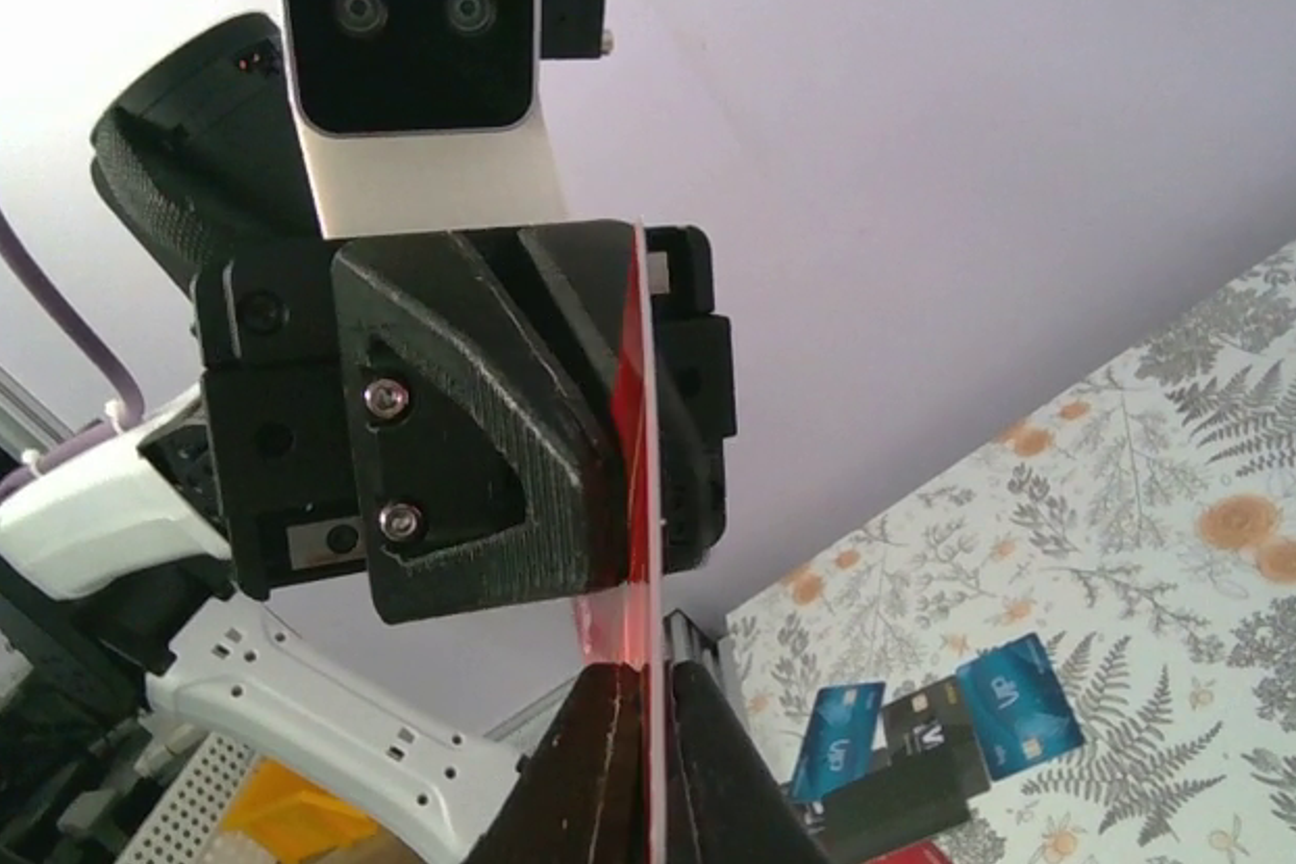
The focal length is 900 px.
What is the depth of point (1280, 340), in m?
0.586
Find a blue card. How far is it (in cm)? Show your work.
Location: (1024, 723)
Opposite edges: (974, 723), (1059, 689)
Size in the image = √((1059 − 974)² + (723 − 689)²) = 92 px
Actual size ≈ 5.1 cm
Distance from the camera = focal length × actual size / size in the image = 900 × 5.1 / 92 = 49.9 cm
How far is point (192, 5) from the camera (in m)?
0.597
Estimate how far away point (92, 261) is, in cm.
66.3
